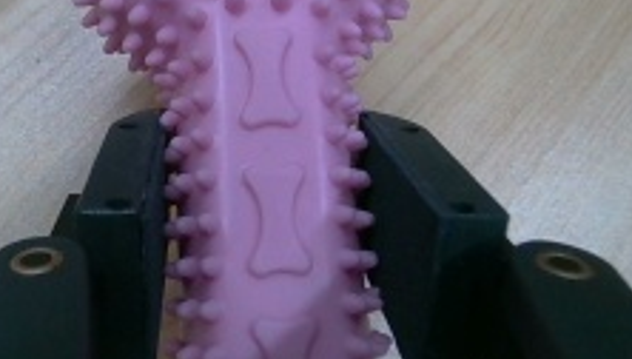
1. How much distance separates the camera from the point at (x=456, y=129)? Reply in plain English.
Maybe 14.5 cm.
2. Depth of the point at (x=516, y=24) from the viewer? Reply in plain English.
Its depth is about 15.5 cm.
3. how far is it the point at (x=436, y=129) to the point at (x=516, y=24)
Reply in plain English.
They're about 3.5 cm apart.
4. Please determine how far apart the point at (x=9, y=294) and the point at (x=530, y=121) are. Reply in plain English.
Estimated: 12.2 cm.
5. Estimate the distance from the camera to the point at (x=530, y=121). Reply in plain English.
Roughly 15.0 cm.
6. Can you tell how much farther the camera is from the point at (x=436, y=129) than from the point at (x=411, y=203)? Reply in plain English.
by 6.3 cm
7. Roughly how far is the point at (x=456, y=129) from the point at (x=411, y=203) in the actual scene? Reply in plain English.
Approximately 6.8 cm.
